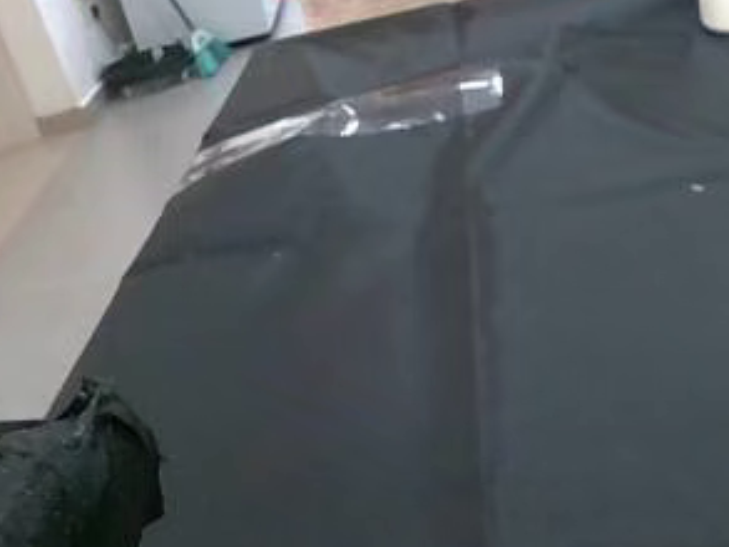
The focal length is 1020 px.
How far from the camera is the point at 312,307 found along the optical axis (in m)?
0.371

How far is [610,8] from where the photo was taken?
0.600 metres

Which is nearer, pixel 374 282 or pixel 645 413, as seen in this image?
pixel 645 413

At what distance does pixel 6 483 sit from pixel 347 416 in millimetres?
231

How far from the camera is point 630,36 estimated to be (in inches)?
21.54

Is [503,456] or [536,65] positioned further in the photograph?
[536,65]

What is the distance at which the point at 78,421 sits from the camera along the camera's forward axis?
0.300 feet

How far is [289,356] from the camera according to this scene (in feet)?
1.132

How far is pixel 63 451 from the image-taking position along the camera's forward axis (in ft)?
0.278

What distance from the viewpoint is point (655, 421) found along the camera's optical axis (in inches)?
10.64

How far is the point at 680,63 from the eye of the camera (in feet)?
1.634

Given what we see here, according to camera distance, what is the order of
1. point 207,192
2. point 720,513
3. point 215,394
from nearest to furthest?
1. point 720,513
2. point 215,394
3. point 207,192

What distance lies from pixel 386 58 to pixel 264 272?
0.810 ft

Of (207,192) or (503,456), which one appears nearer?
(503,456)

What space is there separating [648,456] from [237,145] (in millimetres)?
333

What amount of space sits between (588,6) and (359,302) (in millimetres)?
327

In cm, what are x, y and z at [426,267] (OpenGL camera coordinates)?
(2.4, 0.2, -37.8)

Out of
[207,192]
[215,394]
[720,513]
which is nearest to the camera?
[720,513]

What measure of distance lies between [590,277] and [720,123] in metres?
0.130

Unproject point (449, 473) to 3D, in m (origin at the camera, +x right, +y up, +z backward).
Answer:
(0.023, -0.054, -0.272)

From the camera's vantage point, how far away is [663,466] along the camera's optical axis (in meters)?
0.254

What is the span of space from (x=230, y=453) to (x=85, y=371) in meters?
0.090

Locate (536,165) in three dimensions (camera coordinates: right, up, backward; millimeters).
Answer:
(74, 46, -433)
